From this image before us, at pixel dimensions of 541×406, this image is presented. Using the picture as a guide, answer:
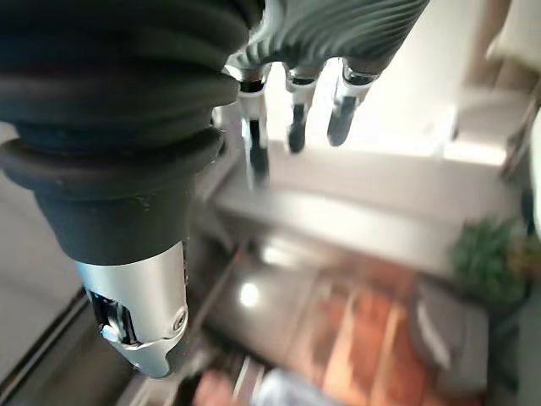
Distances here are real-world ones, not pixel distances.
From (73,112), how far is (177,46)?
23 millimetres

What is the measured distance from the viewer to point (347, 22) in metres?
0.086

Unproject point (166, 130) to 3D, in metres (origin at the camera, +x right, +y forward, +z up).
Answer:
(-0.020, 0.057, 0.018)

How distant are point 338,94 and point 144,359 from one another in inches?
5.84

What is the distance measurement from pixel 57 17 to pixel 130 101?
0.016m

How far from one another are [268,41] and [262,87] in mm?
25

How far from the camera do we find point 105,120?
50 mm

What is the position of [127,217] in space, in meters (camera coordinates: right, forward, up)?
(-0.031, 0.062, 0.000)

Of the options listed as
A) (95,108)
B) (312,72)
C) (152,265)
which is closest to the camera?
(95,108)

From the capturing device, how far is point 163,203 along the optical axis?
2.57 inches

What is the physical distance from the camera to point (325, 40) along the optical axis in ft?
0.308

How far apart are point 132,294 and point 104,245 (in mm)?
17

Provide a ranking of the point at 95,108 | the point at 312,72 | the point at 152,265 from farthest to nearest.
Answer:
the point at 312,72 → the point at 152,265 → the point at 95,108

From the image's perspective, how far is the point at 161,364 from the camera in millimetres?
90

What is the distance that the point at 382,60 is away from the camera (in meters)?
0.104

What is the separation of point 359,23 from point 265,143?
0.075 meters

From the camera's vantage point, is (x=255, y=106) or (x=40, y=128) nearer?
(x=40, y=128)

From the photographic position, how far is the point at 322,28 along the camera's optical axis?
3.52 inches

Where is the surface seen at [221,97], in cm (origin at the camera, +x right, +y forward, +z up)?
(-0.9, 6.4, 2.9)

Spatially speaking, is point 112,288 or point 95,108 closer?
point 95,108

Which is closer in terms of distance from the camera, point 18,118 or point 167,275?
point 18,118

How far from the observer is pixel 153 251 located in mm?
70

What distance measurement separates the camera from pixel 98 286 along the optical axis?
0.240 ft
